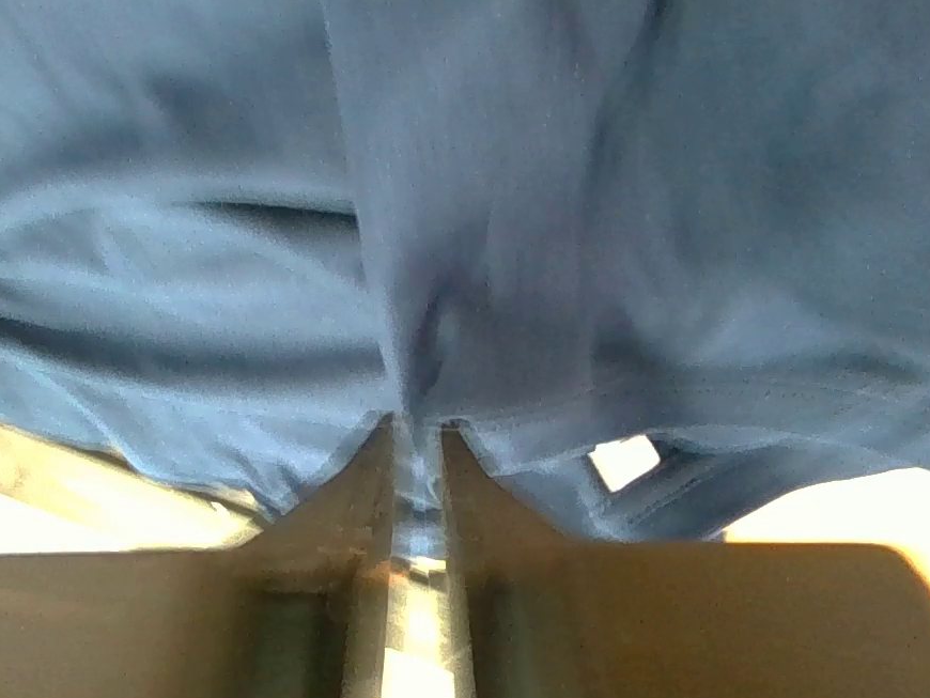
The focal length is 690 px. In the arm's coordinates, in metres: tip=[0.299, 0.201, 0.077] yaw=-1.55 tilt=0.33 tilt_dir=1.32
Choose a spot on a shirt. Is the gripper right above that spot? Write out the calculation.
Shirt: at (706, 203)
Where the gripper would land: (461, 316)
Error right in the image: about 0.050 m
Error up in the image: about 0.029 m
Image right, in the arm's axes = (cos(yaw), sin(yaw)) = (cos(-1.55), sin(-1.55)) = (0.021, -1.000)
Image up, in the arm's axes = (-sin(yaw), cos(yaw)) = (1.000, 0.021)
Move = error right * image right + error up * image up = 0.050 * (0.021, -1.000) + 0.029 * (1.000, 0.021) = (0.030, -0.049) m
New position = tip + move = (0.299, 0.201) + (0.030, -0.049) = (0.329, 0.152) m
Distance to move = sqrt(0.030^2 + (-0.049)^2) = 0.057 m
Lined up (within 0.02 m)? 0.057 >= 0.02, so no
